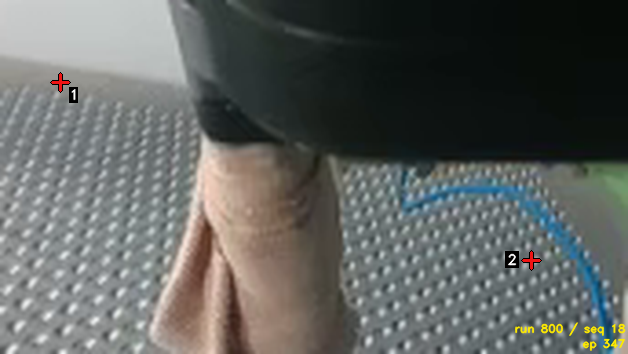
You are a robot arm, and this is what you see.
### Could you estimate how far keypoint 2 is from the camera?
I'd estimate 0.663 m.

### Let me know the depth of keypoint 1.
0.801 m or so.

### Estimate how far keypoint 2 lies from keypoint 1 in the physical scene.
I get 0.355 m.

